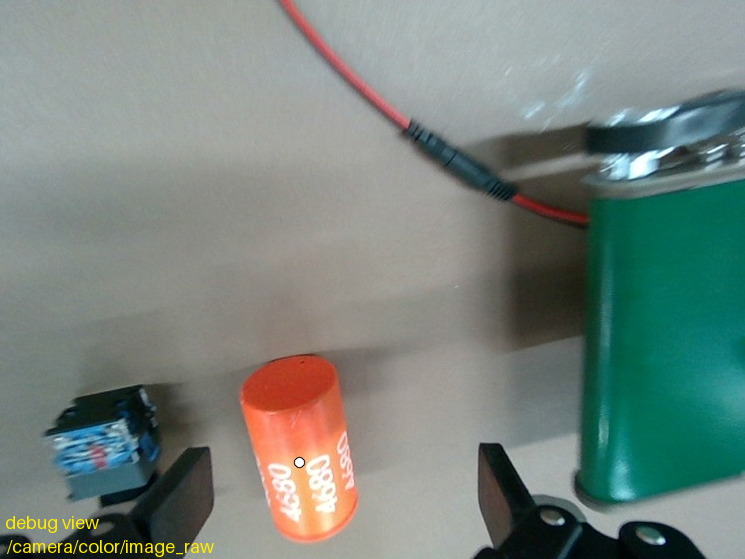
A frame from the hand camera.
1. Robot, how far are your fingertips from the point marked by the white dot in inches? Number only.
2.0
